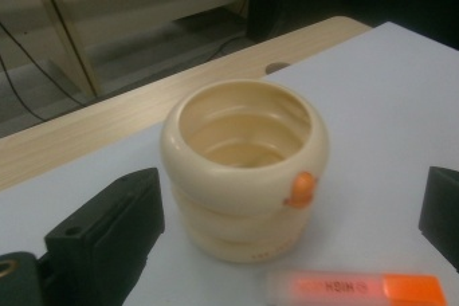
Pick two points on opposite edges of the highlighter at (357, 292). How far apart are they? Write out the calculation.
Real size ≈ 11.9 cm
Edge pixels: (267, 289), (443, 295)
Size in pixels = sqrt((443 - 267)^2 + (295 - 289)^2) = 176 px
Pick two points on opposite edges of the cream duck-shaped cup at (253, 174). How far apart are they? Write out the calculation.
Real size ≈ 12.6 cm
Edge pixels: (225, 82), (277, 254)
Size in pixels = sqrt((277 - 225)^2 + (254 - 82)^2) = 180 px
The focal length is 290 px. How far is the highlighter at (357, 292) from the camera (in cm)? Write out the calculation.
Depth = focal length * real size / size in pixels = 290 * 11.9 / 176 = 19.6 cm
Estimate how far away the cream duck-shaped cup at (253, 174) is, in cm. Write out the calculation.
Depth = focal length * real size / size in pixels = 290 * 12.6 / 180 = 20.3 cm
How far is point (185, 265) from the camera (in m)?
0.21
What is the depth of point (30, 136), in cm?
31.4
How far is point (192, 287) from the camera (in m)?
0.20
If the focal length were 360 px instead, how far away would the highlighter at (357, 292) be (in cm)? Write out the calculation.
Depth = focal length * real size / size in pixels = 360 * 11.9 / 176 = 24.3 cm
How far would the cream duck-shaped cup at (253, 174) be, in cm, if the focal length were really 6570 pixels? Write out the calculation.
Depth = focal length * real size / size in pixels = 6570 * 12.6 / 180 = 459.9 cm
